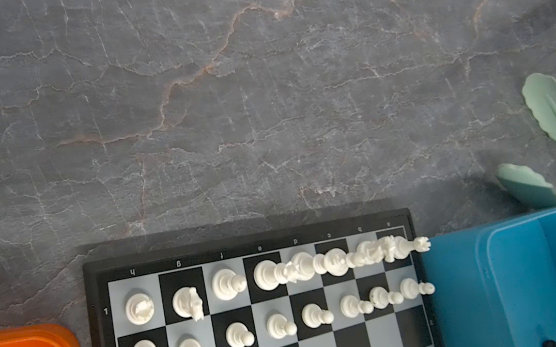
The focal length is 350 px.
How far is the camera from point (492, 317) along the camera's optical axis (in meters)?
0.30

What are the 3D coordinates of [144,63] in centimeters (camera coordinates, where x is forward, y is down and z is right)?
(27.2, -8.2, -10.7)

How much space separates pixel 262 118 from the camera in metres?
0.31

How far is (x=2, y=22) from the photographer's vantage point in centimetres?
22.5

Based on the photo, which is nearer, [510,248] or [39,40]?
[39,40]

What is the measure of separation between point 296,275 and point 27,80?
0.23 metres

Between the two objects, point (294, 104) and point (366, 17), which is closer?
point (294, 104)

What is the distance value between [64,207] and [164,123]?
96 mm

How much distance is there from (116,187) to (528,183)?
1.320 ft

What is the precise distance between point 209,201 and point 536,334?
0.36 meters

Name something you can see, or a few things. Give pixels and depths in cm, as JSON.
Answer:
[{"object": "blue tray", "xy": [505, 328], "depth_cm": 29.6}]

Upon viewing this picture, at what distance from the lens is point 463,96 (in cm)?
45.2

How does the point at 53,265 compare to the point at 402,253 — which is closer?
the point at 53,265

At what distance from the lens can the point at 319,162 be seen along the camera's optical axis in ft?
1.08

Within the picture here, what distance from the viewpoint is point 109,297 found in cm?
19.6

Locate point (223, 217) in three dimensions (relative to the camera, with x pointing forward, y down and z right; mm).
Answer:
(268, 33, -44)

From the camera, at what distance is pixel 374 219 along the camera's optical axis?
31.9 centimetres

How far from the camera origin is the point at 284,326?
24.2cm
